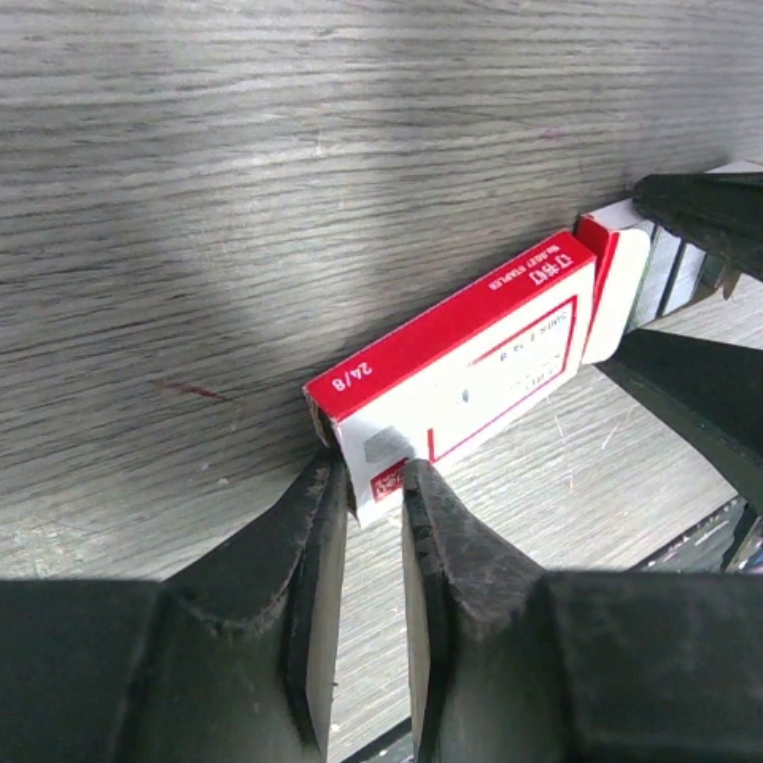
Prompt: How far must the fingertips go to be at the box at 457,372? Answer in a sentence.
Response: Measured at the fingertips, my distance to the box at 457,372 is 30 millimetres.

